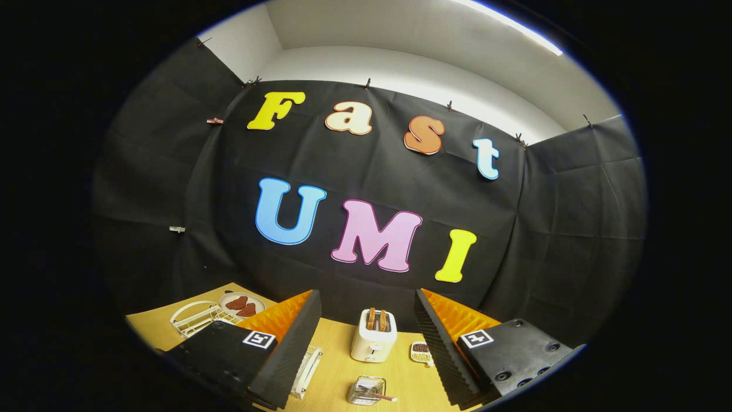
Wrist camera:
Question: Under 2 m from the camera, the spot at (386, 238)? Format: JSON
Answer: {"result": true}

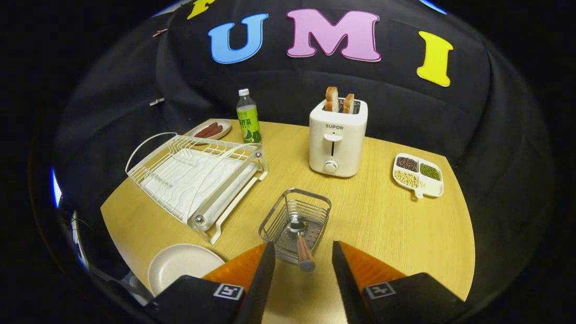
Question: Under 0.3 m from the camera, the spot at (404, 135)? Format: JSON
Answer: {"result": false}

